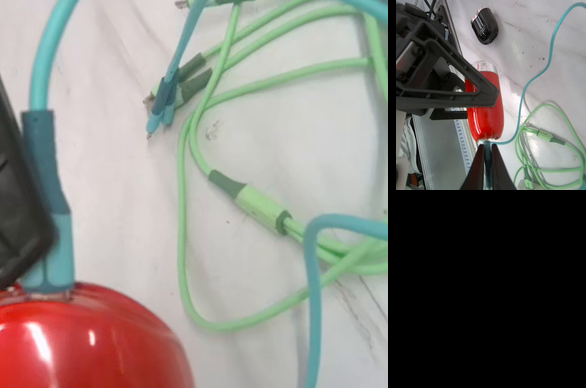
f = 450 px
- Along the viewing direction, how far away is the point at (231,253)?
- 21.8 centimeters
- Along the viewing direction, how far away is the point at (206,283)?
- 22.0 centimeters
- Along the viewing direction, how far away is the point at (152,73)?
- 26.4 centimeters
- Along the viewing direction, how far away is the point at (298,17)?
- 23.0 centimeters
- Along the viewing direction, how far away is the point at (366,167)?
- 20.3 centimeters
- Along the viewing direction, how far away is the point at (215,131)?
- 23.6 centimeters
- Tell me the distance from the camera to the point at (304,100).
- 22.1 centimeters
- Can you measure the point at (215,131) to the point at (304,100)?
- 4.1 centimeters
